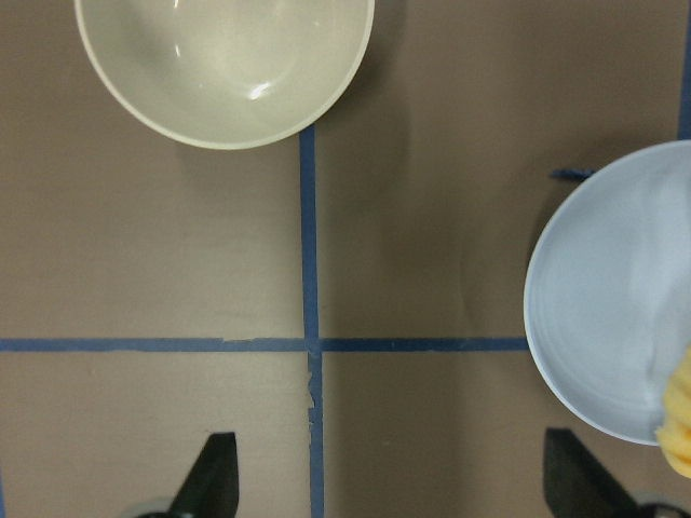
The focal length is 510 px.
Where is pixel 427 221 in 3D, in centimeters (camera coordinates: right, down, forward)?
(4.9, -2.4, 34.2)

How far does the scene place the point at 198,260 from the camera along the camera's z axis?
13.98 inches

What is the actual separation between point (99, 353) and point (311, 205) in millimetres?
194

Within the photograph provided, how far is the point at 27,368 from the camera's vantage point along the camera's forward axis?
0.378 meters

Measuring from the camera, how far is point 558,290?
0.348m

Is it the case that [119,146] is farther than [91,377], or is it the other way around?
[91,377]

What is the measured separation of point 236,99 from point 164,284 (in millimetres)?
139

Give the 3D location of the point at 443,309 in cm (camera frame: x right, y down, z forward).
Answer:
(6.3, 3.7, 35.8)

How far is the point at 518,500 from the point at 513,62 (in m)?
0.323

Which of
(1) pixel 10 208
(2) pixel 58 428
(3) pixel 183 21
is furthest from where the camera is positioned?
(2) pixel 58 428

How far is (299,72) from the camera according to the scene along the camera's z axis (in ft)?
1.051

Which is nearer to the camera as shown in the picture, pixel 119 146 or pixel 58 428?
pixel 119 146

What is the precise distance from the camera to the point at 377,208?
0.342 metres

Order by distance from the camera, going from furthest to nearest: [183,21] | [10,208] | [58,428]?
[58,428], [10,208], [183,21]

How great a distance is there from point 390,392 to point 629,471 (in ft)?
0.640

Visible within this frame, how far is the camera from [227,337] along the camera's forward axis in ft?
1.209

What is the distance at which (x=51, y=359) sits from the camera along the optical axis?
37.6 cm

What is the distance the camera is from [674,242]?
339mm

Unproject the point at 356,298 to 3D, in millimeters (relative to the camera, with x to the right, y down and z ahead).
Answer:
(2, 29, 358)

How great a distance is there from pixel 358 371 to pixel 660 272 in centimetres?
22.0

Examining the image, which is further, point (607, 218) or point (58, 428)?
point (58, 428)

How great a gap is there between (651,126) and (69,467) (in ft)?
1.615

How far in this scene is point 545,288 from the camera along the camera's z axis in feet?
1.137
